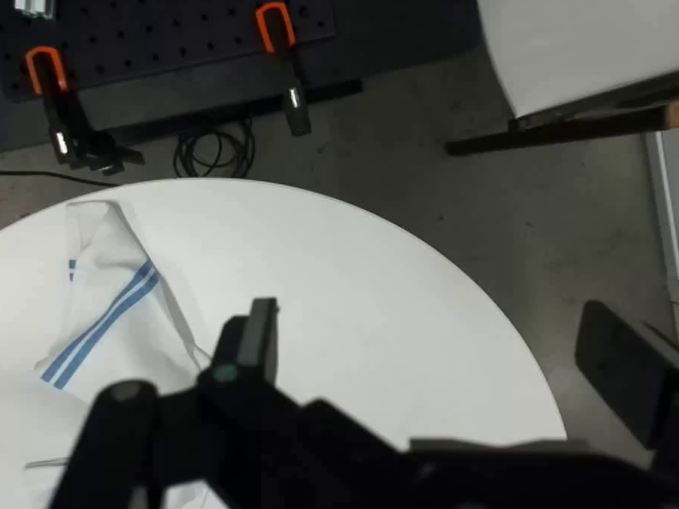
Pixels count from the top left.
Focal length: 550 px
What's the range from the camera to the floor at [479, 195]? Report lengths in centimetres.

137.2 centimetres.

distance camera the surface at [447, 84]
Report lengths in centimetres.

Maybe 132.7 centimetres.

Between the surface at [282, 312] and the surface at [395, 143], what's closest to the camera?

The surface at [282, 312] is closest.

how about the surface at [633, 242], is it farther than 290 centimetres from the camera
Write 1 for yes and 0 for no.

0

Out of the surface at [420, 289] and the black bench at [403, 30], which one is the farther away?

The surface at [420, 289], I'd say.

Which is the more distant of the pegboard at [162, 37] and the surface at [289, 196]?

The surface at [289, 196] is farther.

